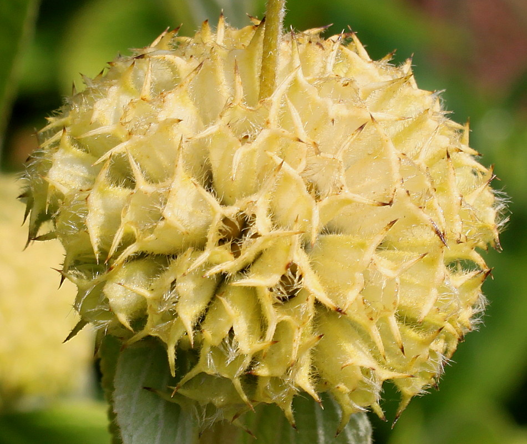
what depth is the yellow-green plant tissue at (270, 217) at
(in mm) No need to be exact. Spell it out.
Ninety-four millimetres
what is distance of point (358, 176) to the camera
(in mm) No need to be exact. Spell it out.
Ninety-seven millimetres
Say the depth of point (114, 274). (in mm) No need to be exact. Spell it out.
Ninety-four millimetres
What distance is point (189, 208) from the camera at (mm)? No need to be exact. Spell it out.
Ninety-three millimetres
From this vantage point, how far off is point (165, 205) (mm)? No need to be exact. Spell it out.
Ninety-two millimetres
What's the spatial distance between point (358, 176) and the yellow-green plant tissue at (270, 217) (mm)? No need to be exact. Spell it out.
Ten millimetres
